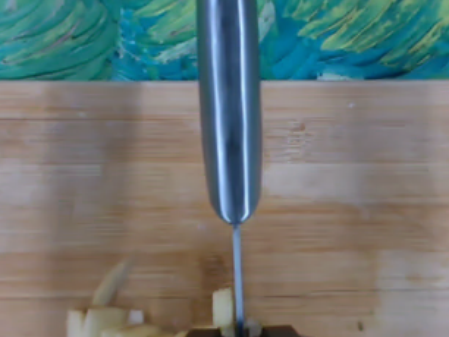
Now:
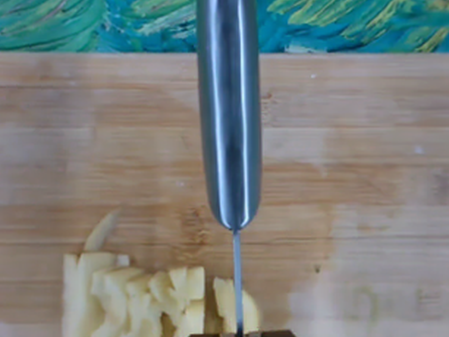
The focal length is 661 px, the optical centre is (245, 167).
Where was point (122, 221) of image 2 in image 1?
[135, 271]
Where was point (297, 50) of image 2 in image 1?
[331, 78]
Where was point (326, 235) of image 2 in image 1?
[370, 286]
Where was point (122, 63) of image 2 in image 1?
[138, 92]
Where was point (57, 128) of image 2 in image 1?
[64, 165]
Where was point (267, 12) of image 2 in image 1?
[298, 37]
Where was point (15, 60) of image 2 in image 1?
[18, 90]
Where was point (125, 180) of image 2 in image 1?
[139, 224]
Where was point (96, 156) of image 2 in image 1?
[106, 196]
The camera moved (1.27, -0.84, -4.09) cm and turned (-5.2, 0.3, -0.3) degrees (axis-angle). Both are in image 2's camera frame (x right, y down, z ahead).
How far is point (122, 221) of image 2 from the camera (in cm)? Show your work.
Same point in image 1: (135, 271)
Lens distortion: small
Corrected for the turn = (135, 271) rotated by (5.2, -0.3, 0.3) degrees = (132, 210)
Shift in y = 210 - 221 = -11 px
Pixels from centre = 210 - 167 = 43 px
Depth = (focal length · move down - pixels from centre · move ahead) / shift = (661 · (-0.84) - 43 · (-4.09)) / (-11) = (-555.24 - (-175.87)) / (-11) = -379.37 / (-11) = 34.5 cm
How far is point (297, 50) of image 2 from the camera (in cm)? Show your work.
Same point in image 1: (331, 78)
Lens distortion: small
Corrected for the turn = (331, 78) rotated by (5.2, -0.3, 0.3) degrees = (330, 17)
Shift in x = 330 - 297 = 33 px
Pixels from centre = 330 - 245 = 85 px
Depth = (focal length · move right - pixels from centre · move ahead) / shift = (661 · 1.27 - 85 · (-4.09)) / 33 = (839.47 - (-347.65)) / 33 = 1187.12 / 33 = 36.0 cm
